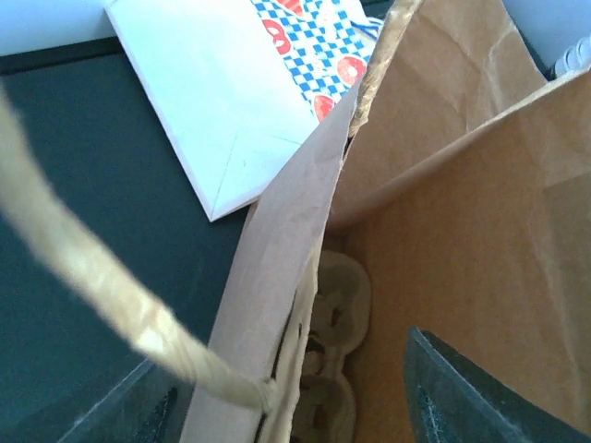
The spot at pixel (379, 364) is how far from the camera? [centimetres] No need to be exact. 28 cm
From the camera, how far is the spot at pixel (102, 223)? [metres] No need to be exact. 0.35 m
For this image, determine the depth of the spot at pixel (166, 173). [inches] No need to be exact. 15 in
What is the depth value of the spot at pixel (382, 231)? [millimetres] 315 mm
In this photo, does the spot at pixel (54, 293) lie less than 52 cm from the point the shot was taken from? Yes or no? yes
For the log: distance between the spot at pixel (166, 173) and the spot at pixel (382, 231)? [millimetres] 233 mm
